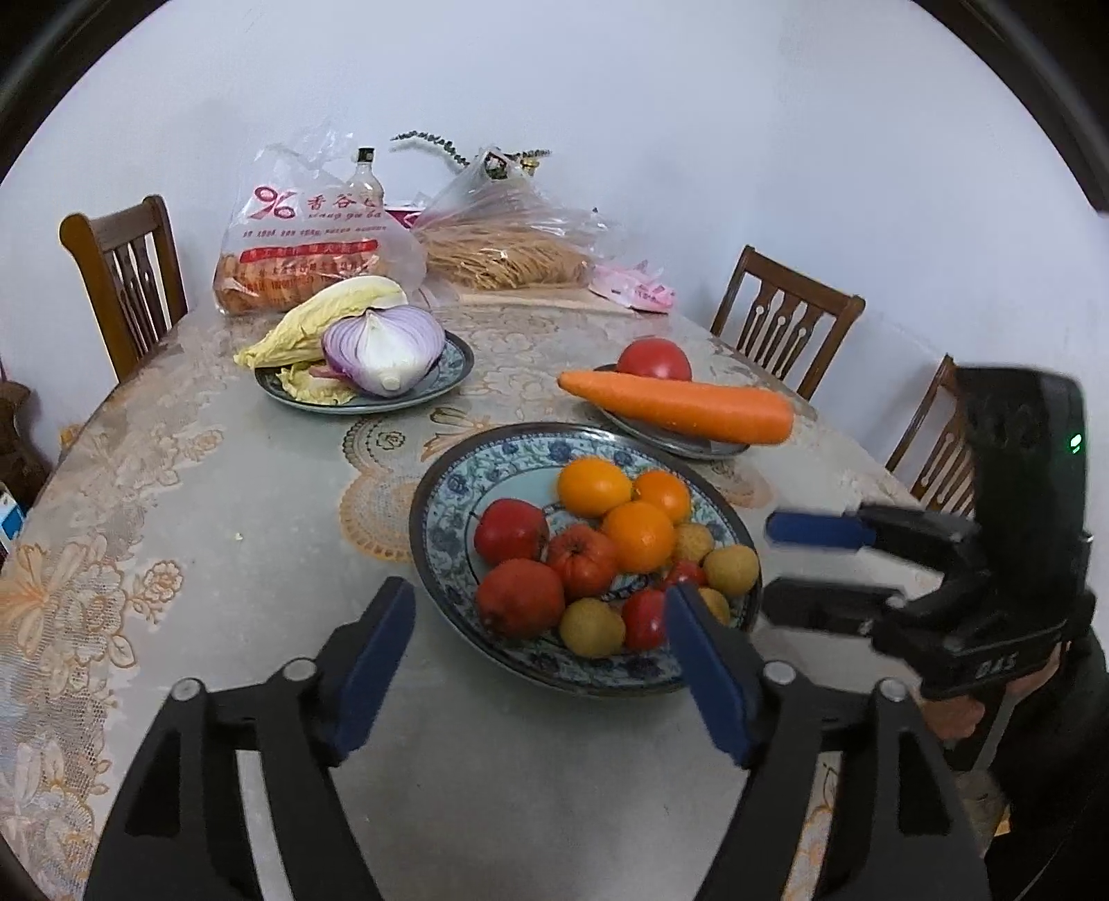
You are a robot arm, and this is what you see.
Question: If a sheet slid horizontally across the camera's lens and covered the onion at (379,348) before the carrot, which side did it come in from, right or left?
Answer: Left

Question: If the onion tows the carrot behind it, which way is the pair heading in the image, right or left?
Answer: Left

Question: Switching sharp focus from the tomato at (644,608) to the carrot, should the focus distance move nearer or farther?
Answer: Farther

